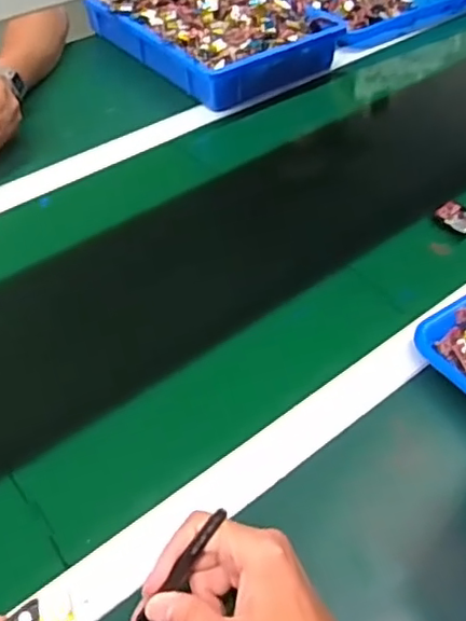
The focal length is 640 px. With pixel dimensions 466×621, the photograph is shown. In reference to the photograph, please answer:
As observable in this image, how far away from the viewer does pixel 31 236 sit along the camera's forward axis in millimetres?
726

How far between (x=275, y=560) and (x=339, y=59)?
0.775m

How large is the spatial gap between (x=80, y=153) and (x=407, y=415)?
52.6 centimetres

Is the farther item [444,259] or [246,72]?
[246,72]

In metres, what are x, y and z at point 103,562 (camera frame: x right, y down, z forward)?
(-0.092, 0.178, 0.449)

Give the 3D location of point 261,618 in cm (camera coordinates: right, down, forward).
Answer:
(1.6, 17.2, 35.4)

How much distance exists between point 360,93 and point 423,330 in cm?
110.4

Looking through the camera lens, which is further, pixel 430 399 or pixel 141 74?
pixel 141 74

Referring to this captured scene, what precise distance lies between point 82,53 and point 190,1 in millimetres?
185

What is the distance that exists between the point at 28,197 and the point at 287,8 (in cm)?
47.1

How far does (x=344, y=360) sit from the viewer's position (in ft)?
1.965

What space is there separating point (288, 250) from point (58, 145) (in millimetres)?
528

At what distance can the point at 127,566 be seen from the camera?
0.447 meters

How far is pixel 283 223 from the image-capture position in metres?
1.312

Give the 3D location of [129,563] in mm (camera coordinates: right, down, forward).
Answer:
(-73, 179, 449)

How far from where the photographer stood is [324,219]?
1259mm

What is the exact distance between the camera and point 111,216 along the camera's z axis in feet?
2.483

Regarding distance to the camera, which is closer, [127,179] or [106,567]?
[106,567]

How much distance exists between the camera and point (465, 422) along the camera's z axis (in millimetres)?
505

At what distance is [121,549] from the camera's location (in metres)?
0.458

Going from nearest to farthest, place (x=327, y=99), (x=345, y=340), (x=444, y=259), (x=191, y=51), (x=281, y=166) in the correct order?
(x=345, y=340), (x=444, y=259), (x=191, y=51), (x=327, y=99), (x=281, y=166)

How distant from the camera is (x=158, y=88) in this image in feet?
2.880

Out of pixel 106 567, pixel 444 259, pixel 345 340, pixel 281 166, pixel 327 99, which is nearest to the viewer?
pixel 106 567
